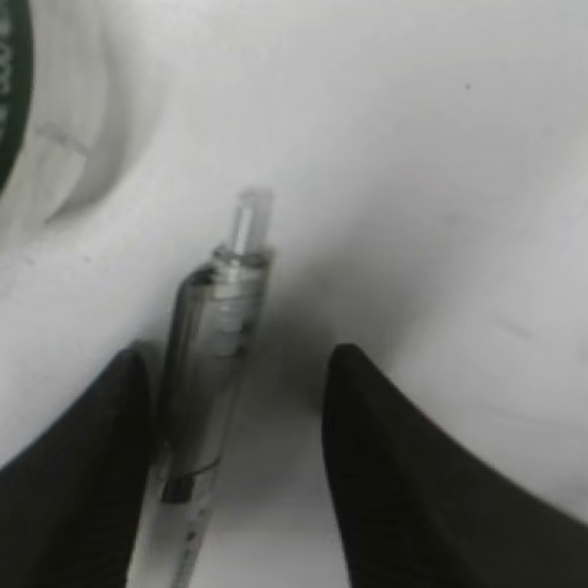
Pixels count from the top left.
Prompt: Hand frame: the pen at (212,368)'s up/down offset from the tool axis?
Response: Up: 1.4cm.

Prompt: how far left-right is the pen at (212,368) relative to the hand
Response: Left: 0.5cm.

